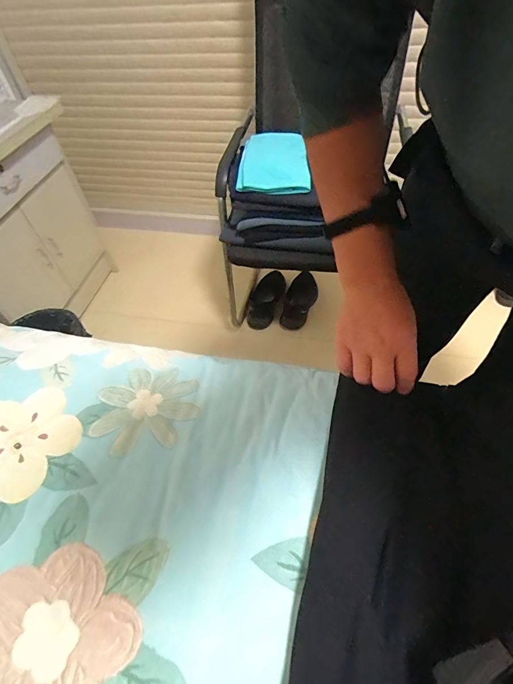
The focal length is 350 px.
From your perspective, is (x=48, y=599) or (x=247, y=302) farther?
(x=247, y=302)

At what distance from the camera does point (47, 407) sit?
540 millimetres

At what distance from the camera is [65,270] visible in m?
1.312

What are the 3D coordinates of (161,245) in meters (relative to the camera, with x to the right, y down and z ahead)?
(-0.466, -0.475, 1.723)

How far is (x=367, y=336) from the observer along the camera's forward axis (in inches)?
17.16

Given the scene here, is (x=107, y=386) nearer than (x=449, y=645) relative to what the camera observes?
No

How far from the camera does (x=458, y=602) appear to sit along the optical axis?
0.349 metres

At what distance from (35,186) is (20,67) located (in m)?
0.545

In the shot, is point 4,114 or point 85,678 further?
point 4,114

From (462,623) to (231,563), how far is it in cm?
23.3

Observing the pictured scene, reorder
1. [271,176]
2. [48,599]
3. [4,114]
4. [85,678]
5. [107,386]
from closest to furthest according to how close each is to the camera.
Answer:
[85,678] → [48,599] → [107,386] → [271,176] → [4,114]

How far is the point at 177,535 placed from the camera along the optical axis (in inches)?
16.60

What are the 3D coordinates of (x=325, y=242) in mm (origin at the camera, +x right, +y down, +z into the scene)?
(181, -262, 928)

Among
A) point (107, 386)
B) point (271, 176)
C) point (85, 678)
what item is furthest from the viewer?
point (271, 176)

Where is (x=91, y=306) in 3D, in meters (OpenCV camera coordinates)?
(-0.682, -0.148, 1.454)

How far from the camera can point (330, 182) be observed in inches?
17.02

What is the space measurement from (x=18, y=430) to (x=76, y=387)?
96 millimetres

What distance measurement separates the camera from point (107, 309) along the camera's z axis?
150.4 cm

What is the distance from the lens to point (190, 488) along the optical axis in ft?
1.476

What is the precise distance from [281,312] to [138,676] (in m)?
1.137

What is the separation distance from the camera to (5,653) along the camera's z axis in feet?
1.199

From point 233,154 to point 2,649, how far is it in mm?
1080

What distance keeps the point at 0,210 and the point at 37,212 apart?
0.465 feet
